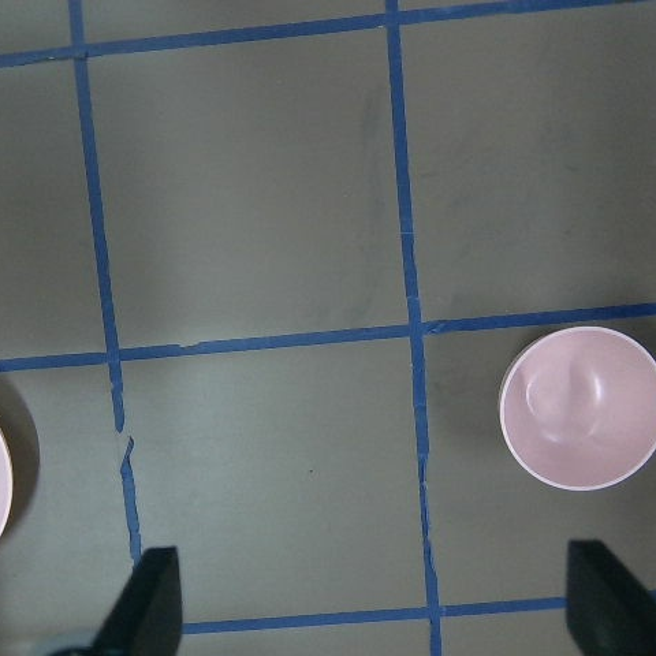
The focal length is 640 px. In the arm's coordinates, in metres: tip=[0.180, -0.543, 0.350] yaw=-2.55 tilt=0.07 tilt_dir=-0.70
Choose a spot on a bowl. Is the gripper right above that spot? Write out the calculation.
Bowl: pixel (582, 407)
Where the gripper would land: (350, 384)
Offset right in the picture: about 0.185 m
Offset up in the picture: about -0.023 m
Picture right, in the arm's axes = (cos(yaw), sin(yaw)) = (cos(-2.55), sin(-2.55)) = (-0.830, -0.558)
Picture up, in the arm's axes = (-sin(yaw), cos(yaw)) = (0.558, -0.830)
Move = offset right * picture right + offset up * picture up = 0.185 * (-0.830, -0.558) + (-0.023) * (0.558, -0.830) = (-0.166, -0.084) m
Target = tip + move = (0.180, -0.543) + (-0.166, -0.084) = (0.014, -0.627) m
Length of the move = sqrt((-0.166)^2 + (-0.084)^2) = 0.186 m
Lined up (within 0.02 m)? 0.186 >= 0.02, so no
